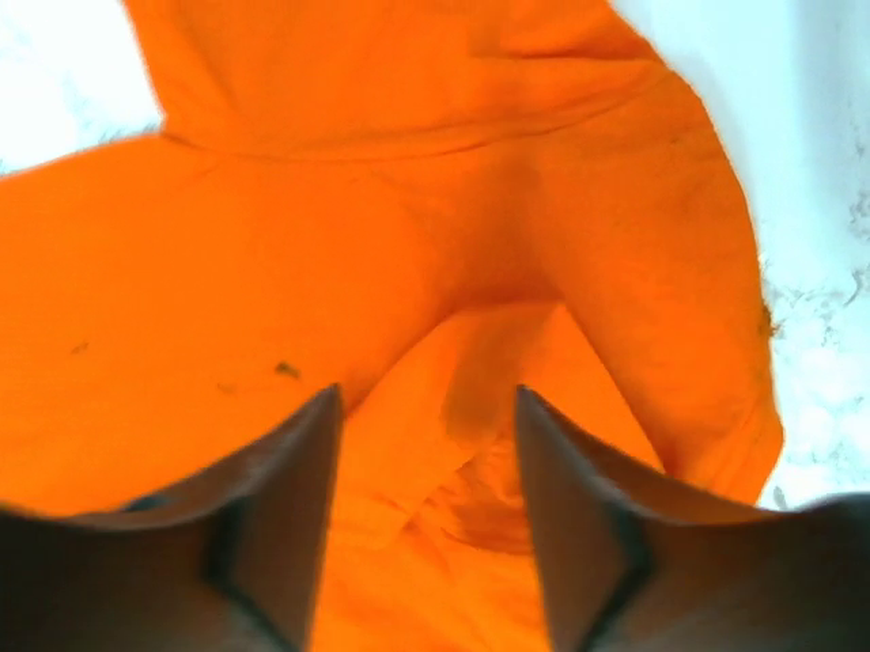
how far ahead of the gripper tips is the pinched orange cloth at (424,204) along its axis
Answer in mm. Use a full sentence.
In the pointing direction, the distance still to close between the jaws and the pinched orange cloth at (424,204) is 99 millimeters.
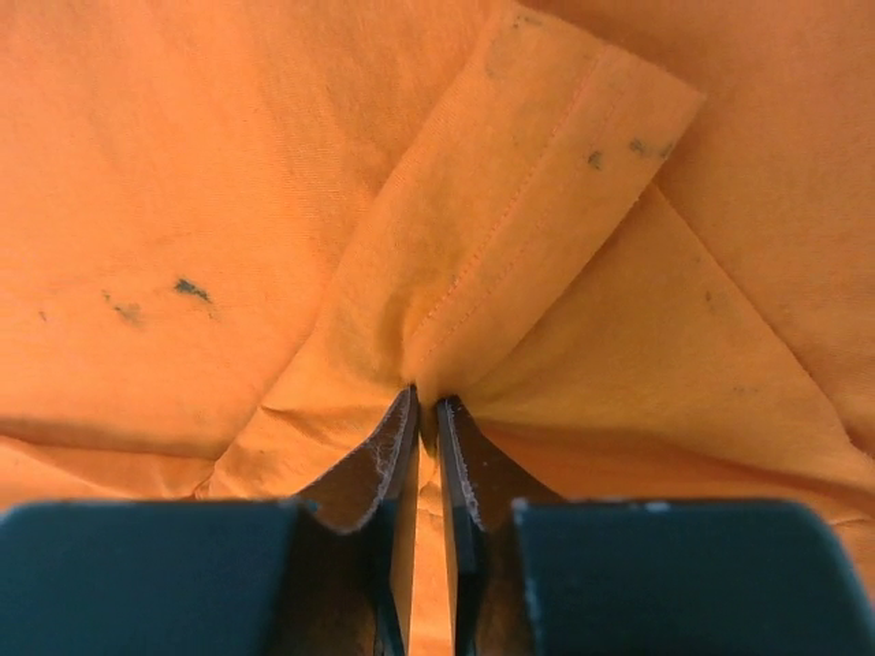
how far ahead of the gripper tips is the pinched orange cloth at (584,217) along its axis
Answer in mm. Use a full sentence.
In the pointing direction, the distance still to close between the jaws and the pinched orange cloth at (584,217) is 9 millimeters.
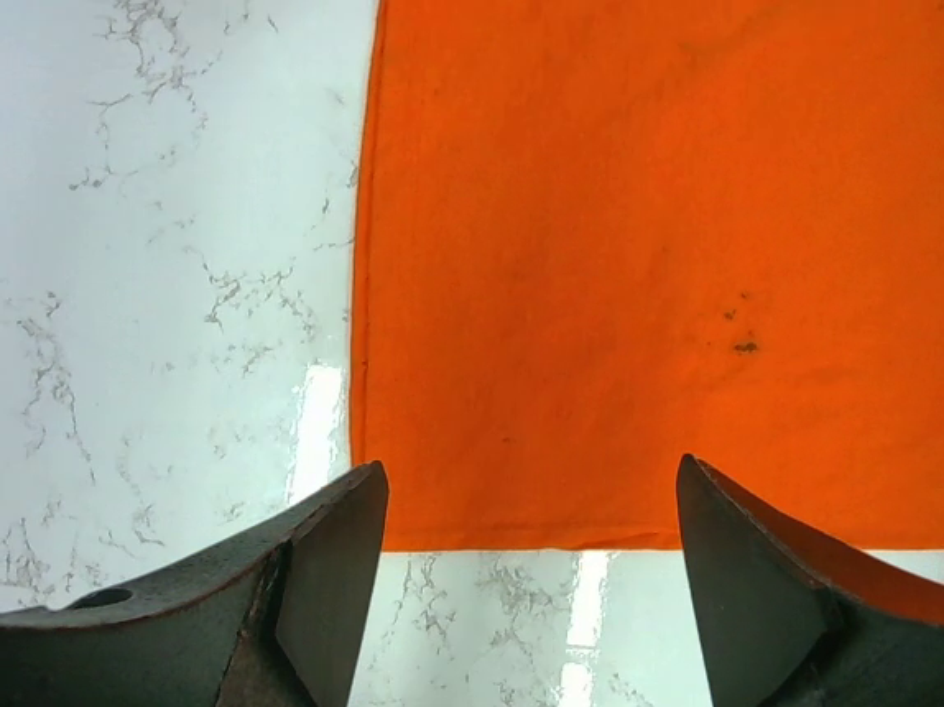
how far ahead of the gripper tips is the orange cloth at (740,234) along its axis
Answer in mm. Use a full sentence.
In the pointing direction, the distance still to close between the jaws and the orange cloth at (740,234) is 218 millimeters.
